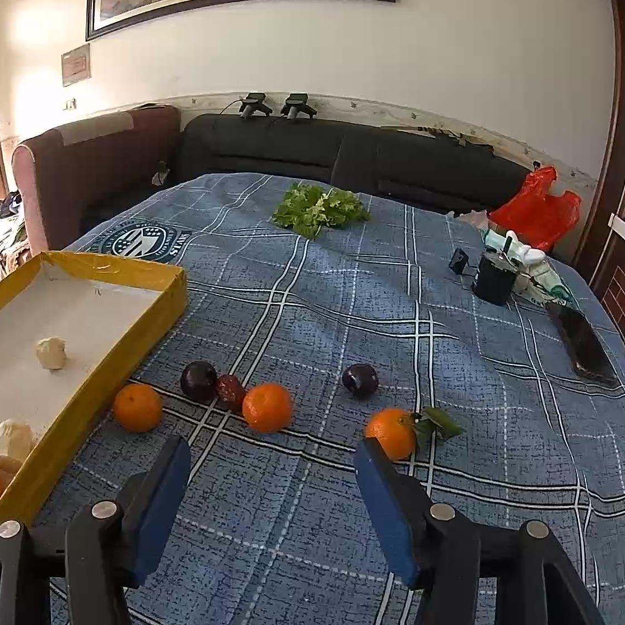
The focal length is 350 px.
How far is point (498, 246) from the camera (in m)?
0.385
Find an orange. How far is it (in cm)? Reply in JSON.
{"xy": [268, 402], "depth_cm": 22.8}
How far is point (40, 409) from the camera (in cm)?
23.8
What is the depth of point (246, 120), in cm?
136.8
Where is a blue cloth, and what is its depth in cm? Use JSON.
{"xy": [274, 592], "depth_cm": 15.8}
